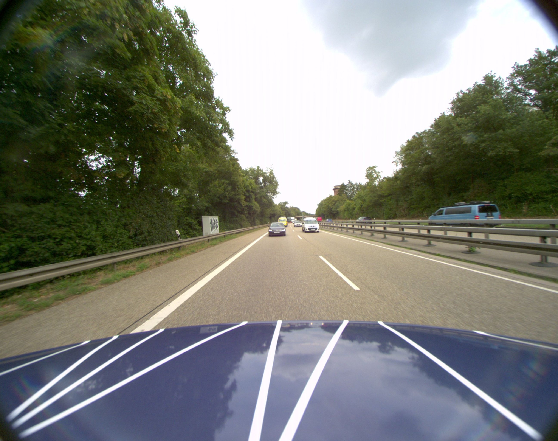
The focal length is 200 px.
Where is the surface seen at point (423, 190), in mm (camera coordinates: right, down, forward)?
(25484, -5678, 34880)

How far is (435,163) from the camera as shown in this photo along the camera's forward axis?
2701 centimetres

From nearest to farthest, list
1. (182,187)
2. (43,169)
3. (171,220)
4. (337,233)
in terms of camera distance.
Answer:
1. (43,169)
2. (171,220)
3. (182,187)
4. (337,233)

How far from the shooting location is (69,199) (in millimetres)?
7057

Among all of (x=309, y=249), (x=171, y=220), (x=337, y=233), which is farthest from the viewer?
(x=337, y=233)

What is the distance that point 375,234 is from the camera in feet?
45.4

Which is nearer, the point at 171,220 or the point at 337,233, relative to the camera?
the point at 171,220

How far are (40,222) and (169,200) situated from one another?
24.6 feet

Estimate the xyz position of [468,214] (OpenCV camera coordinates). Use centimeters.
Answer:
(1449, -62, 1502)

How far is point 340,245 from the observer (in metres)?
12.3

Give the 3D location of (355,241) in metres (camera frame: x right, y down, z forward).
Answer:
(5.45, 1.33, 14.18)

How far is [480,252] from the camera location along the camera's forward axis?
23.4ft

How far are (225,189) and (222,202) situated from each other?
2841mm

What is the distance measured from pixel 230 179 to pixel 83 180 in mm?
16073

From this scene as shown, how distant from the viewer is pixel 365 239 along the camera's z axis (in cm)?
1482

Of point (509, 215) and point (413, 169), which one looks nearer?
point (509, 215)

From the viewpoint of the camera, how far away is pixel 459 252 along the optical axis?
7959 millimetres

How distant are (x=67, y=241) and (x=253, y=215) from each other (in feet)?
138

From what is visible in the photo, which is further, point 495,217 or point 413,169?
point 413,169

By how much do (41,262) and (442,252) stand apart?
45.9ft

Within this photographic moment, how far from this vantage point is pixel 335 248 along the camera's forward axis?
1105 cm

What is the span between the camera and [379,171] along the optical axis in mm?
65616

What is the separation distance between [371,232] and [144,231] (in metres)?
14.4
